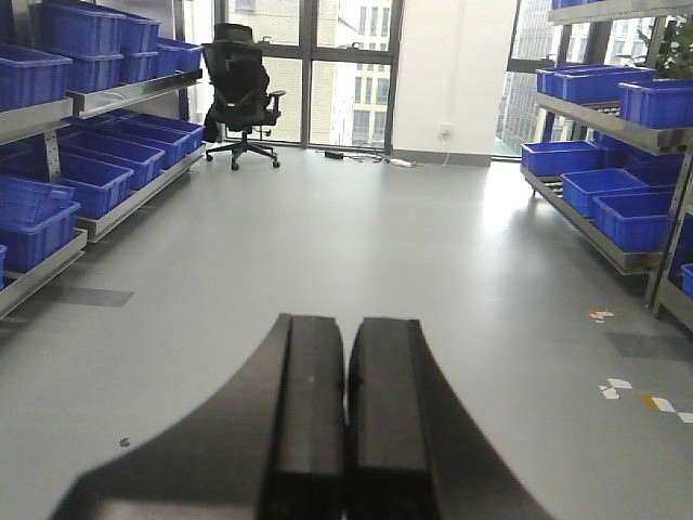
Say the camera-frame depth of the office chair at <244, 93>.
4.19m from the camera.

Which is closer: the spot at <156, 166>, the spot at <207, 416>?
The spot at <207, 416> is nearer.

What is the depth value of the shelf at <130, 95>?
Estimated at 2.64m.

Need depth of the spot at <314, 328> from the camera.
The spot at <314, 328> sits about 0.11m away.

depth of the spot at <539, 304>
Close to 2.29m.

